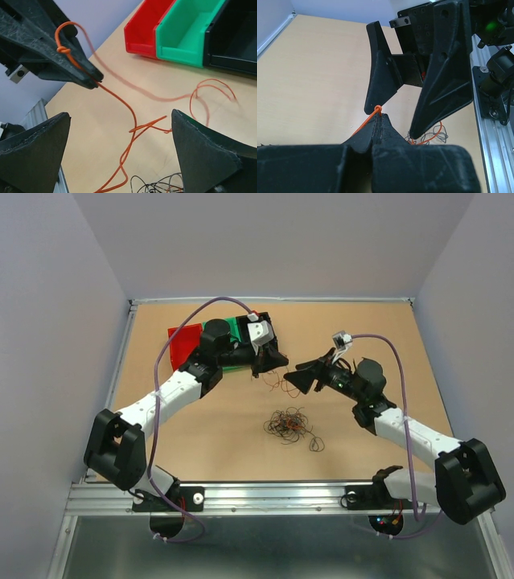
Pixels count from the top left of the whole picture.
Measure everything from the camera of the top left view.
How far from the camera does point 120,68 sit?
0.56 metres

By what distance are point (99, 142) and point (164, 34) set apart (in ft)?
0.93

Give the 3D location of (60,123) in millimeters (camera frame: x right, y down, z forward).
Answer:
(-44, 18, 127)

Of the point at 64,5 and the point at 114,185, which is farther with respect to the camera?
the point at 64,5

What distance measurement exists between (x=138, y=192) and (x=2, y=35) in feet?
1.03

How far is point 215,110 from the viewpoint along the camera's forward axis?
13.31 inches

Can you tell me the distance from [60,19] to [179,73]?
31.0 centimetres

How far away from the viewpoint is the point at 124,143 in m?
0.41

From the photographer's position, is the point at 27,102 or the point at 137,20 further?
the point at 27,102

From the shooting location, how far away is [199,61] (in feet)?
1.21

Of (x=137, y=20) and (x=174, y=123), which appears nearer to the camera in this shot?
(x=174, y=123)

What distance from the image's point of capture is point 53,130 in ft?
0.38

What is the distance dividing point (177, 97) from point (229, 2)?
196 millimetres

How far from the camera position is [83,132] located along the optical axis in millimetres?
508

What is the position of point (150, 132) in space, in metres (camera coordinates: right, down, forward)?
(0.044, 0.070, 0.393)

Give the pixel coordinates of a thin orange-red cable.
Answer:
(134, 118)

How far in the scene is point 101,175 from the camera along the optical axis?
40.5 cm

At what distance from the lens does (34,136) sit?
3.71 inches
